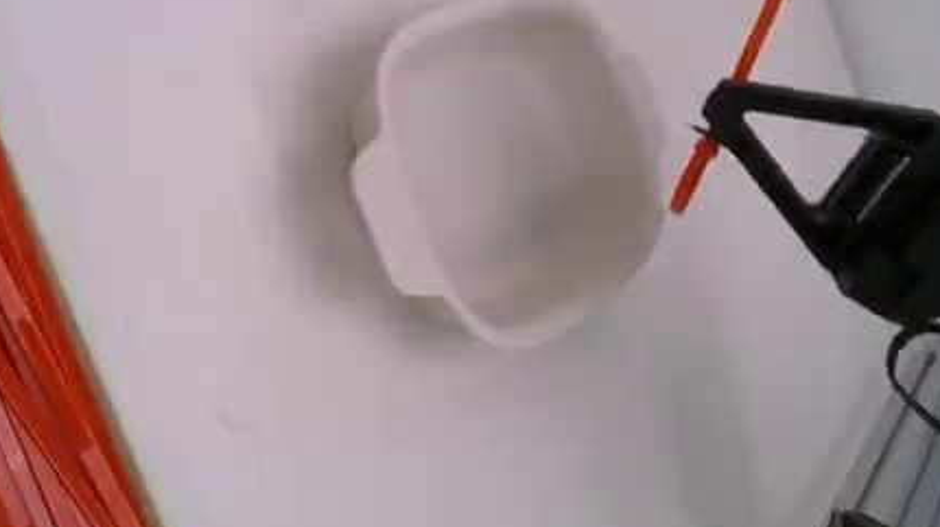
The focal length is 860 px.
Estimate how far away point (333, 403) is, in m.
0.331
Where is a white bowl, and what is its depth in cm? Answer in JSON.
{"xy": [508, 125], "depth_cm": 43.8}
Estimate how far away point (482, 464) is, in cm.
38.1
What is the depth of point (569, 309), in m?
0.385
